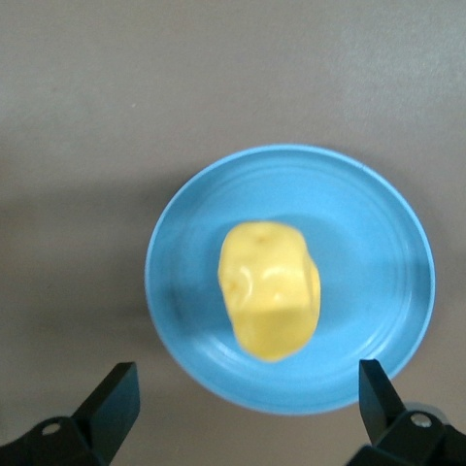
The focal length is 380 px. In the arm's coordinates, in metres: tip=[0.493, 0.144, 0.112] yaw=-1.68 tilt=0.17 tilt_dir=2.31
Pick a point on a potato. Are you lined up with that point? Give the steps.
Potato: at (269, 288)
Where the gripper would land: (269, 300)
Error right in the image ≈ 0.000 m
Error up in the image ≈ 0.007 m
Image right, in the arm's axes = (cos(yaw), sin(yaw)) = (cos(-1.68), sin(-1.68)) = (-0.109, -0.994)
Image up, in the arm's axes = (-sin(yaw), cos(yaw)) = (0.994, -0.109)
Move = error right · image right + error up · image up = 0.000 · (-0.109, -0.994) + 0.007 · (0.994, -0.109) = (0.007, -0.001) m
New position = tip + move = (0.493, 0.144) + (0.007, -0.001) = (0.500, 0.143) m
Distance to move = √(0.007² + (-0.001)²) = 0.007 m
Lined up (within 0.02 m)? 0.007 < 0.02, so yes
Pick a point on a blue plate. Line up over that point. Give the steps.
Blue plate: at (379, 252)
Where the gripper would land: (269, 300)
Error right in the image ≈ 0.073 m
Error up in the image ≈ 0.020 m
Image right, in the arm's axes = (cos(yaw), sin(yaw)) = (cos(-1.68), sin(-1.68)) = (-0.109, -0.994)
Image up, in the arm's axes = (-sin(yaw), cos(yaw)) = (0.994, -0.109)
Move = error right · image right + error up · image up = 0.073 · (-0.109, -0.994) + 0.020 · (0.994, -0.109) = (0.012, -0.075) m
New position = tip + move = (0.493, 0.144) + (0.012, -0.075) = (0.505, 0.069) m
Distance to move = √(0.012² + (-0.075)²) = 0.076 m
Lined up before moving (within 0.02 m)? 0.076 ≥ 0.02, so no
